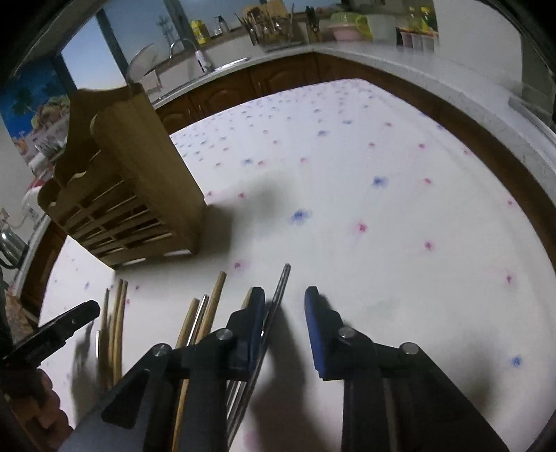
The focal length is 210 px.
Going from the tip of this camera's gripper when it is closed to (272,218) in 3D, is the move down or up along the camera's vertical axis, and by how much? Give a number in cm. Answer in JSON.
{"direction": "up", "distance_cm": 5.3}

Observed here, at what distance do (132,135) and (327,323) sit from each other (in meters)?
0.161

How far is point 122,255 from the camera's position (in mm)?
175

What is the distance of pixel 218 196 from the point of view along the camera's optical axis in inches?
8.25

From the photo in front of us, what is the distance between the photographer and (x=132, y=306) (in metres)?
0.157

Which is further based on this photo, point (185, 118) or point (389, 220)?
point (185, 118)

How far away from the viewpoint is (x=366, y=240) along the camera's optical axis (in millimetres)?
136

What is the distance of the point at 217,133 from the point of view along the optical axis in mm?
327

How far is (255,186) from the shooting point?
20.1cm

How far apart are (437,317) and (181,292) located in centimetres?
17.8

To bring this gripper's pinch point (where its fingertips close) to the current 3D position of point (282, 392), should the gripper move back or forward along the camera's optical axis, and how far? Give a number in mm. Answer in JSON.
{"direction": "back", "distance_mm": 34}

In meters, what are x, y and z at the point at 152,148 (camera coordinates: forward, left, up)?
(0.126, 0.096, 0.067)

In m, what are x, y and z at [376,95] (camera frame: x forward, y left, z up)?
(0.273, -0.155, 0.240)

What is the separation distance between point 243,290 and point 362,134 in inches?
8.06

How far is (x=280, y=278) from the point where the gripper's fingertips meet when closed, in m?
0.014

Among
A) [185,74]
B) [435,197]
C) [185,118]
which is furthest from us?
[185,74]

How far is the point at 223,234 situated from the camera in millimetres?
175

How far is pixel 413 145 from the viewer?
178 mm

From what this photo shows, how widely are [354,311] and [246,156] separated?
0.689ft

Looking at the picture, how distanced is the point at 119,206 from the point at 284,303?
137mm

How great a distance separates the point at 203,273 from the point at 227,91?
113.6 centimetres

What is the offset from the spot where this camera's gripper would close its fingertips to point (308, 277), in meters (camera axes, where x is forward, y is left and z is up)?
(0.003, -0.015, 0.012)

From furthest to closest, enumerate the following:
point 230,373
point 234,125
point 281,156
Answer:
1. point 234,125
2. point 281,156
3. point 230,373

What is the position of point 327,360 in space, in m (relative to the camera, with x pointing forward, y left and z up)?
(0.069, -0.016, -0.045)

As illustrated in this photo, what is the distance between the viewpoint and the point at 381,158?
0.178 metres

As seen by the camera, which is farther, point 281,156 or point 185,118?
point 185,118

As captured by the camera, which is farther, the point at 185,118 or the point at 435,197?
the point at 185,118
